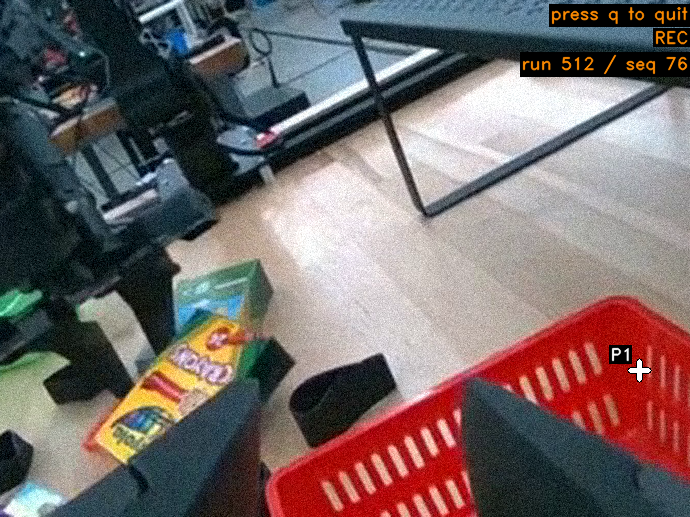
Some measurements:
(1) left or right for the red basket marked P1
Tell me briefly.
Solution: To center on the red basket marked P1, the arm must translate right.
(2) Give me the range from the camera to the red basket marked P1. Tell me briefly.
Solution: The depth of the red basket marked P1 is 24.6 centimeters.
